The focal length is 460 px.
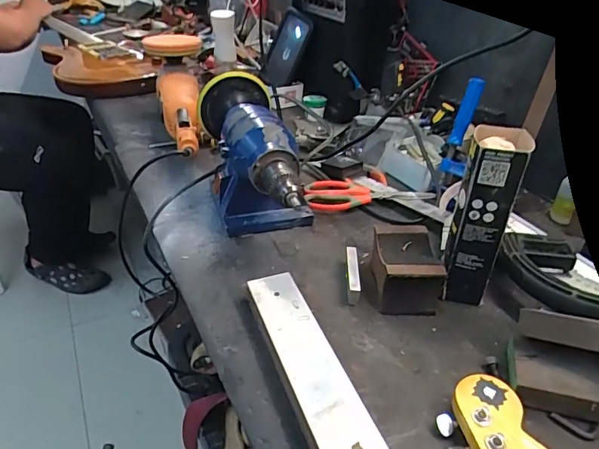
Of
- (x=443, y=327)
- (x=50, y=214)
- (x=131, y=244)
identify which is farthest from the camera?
(x=131, y=244)

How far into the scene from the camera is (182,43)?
39.58 inches

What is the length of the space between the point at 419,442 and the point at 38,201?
1.441 metres

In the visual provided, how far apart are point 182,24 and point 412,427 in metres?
1.800

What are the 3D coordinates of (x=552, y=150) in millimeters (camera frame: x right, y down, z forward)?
(384, -113, 693)

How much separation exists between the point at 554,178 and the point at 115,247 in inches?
61.85

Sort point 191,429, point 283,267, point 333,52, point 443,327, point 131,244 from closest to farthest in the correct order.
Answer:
point 443,327
point 283,267
point 191,429
point 333,52
point 131,244

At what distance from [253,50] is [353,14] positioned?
0.569 metres

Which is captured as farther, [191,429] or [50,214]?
[50,214]

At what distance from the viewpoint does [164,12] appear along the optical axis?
1994mm

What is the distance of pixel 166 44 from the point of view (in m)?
1.009

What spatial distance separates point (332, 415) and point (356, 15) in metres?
0.796

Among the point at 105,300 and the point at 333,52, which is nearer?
the point at 333,52

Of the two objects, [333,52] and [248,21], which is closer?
[333,52]

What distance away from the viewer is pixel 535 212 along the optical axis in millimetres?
706

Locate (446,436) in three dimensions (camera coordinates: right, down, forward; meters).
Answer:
(0.125, 0.180, 0.386)

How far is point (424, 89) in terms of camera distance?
0.890m

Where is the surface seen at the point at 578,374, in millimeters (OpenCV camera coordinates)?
(253, 137, 414)

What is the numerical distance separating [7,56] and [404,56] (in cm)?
129.7

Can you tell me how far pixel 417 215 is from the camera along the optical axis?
0.678 m

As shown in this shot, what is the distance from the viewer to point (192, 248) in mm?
606

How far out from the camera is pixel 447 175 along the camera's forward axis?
722 mm

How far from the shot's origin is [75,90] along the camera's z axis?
3.578 ft
